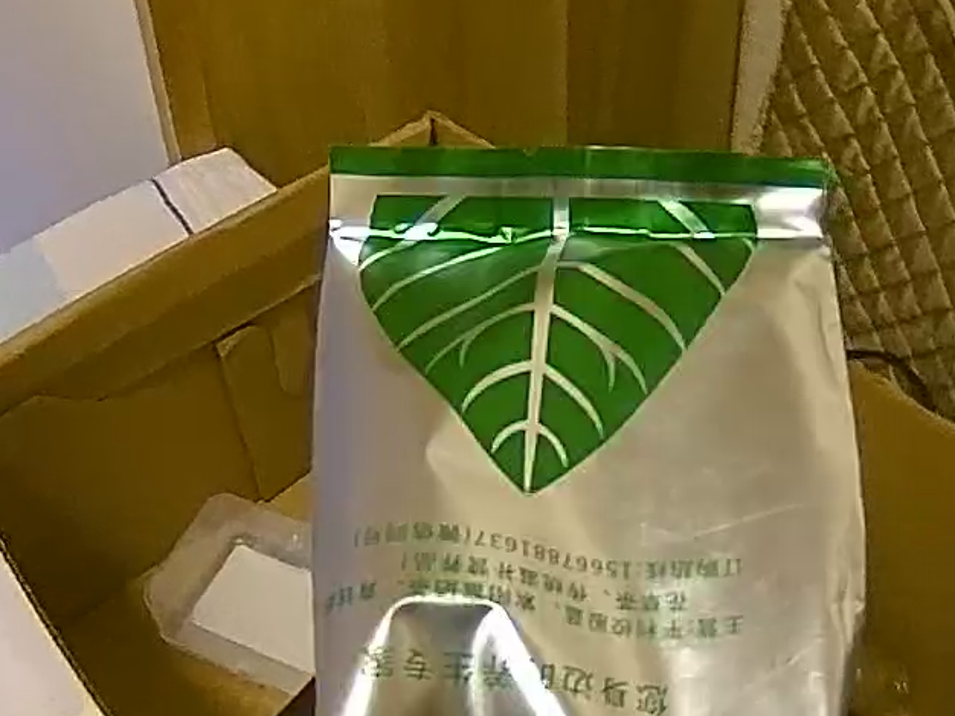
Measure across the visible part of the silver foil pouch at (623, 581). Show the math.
Physical size: about 6.5 cm
Endpoints: (313, 569), (863, 592)
Size in the image = sqrt((863 - 313)^2 + (592 - 569)^2) = 550 px
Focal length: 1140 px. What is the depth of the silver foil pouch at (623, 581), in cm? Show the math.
Depth = focal length * physical size / size in the image = 1140 * 6.5 / 550 = 13.5 cm
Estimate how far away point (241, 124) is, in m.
0.634
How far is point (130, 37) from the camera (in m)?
0.581
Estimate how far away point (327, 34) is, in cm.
64.0
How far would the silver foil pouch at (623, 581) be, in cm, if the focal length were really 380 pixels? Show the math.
Depth = focal length * physical size / size in the image = 380 * 6.5 / 550 = 4.5 cm
